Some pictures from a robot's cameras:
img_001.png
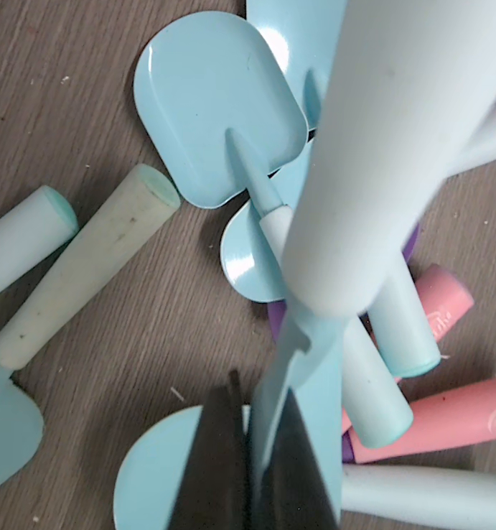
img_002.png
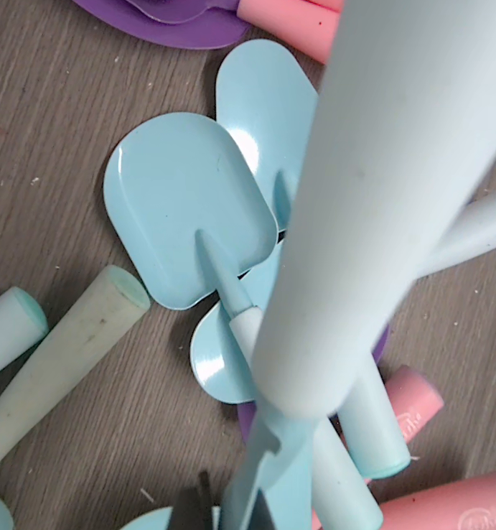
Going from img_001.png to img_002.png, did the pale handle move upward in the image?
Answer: no
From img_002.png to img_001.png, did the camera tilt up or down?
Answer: down
